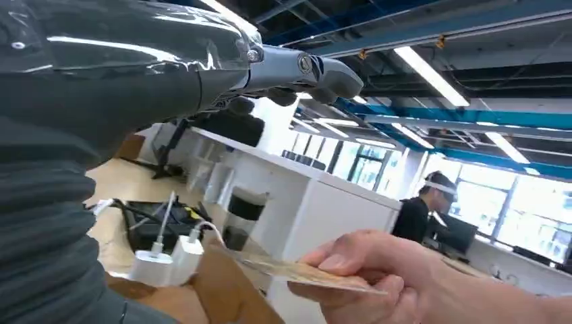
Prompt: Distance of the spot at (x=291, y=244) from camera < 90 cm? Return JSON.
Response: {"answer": true}

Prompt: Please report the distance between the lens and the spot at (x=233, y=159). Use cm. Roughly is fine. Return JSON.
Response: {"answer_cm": 114}

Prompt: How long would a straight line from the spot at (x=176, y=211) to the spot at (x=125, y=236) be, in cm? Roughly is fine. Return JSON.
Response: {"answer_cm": 11}

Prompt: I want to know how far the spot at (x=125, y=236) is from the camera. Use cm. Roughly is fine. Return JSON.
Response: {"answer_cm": 56}

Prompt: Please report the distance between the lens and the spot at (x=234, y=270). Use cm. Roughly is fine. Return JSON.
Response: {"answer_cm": 26}

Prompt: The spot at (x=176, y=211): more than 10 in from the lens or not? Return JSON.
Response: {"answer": true}

